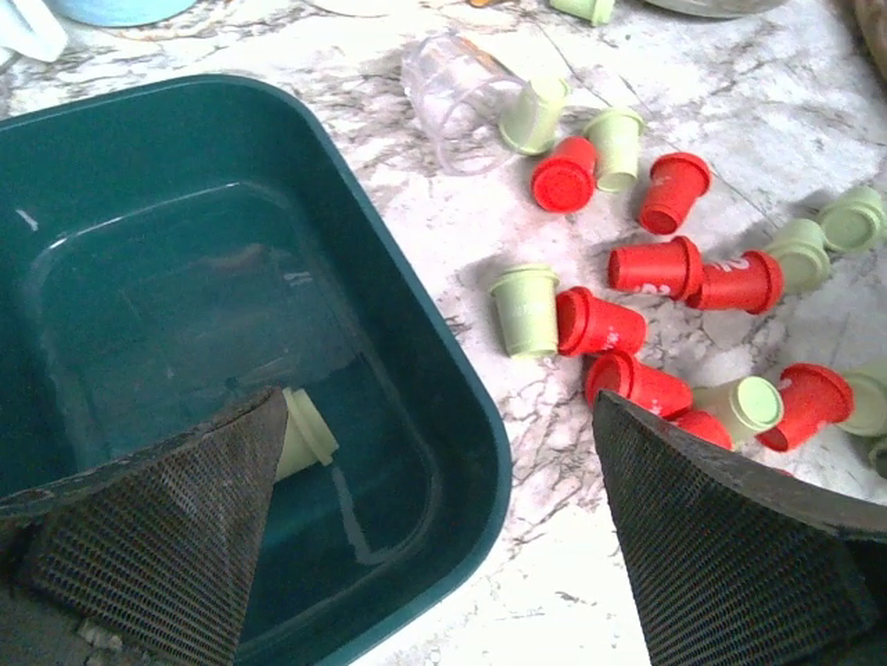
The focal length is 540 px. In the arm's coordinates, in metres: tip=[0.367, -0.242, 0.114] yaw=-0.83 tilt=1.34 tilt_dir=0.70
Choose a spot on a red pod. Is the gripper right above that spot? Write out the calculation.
Red pod: at (592, 325)
Where the gripper would land: (390, 477)
Gap right in the picture ≈ 0.092 m
Gap up in the picture ≈ 0.069 m
Picture right, in the arm's axes = (cos(yaw), sin(yaw)) = (cos(-0.83), sin(-0.83)) = (0.675, -0.738)
Picture up, in the arm's axes = (-sin(yaw), cos(yaw)) = (0.738, 0.675)
Move = gap right × picture right + gap up × picture up = 0.092 × (0.675, -0.738) + 0.069 × (0.738, 0.675) = (0.113, -0.021) m
Goal = tip + move = (0.367, -0.242) + (0.113, -0.021) = (0.480, -0.263) m
Distance to move = √(0.113² + (-0.021)²) = 0.115 m
Lined up (within 0.02 m)? 0.115 ≥ 0.02, so no
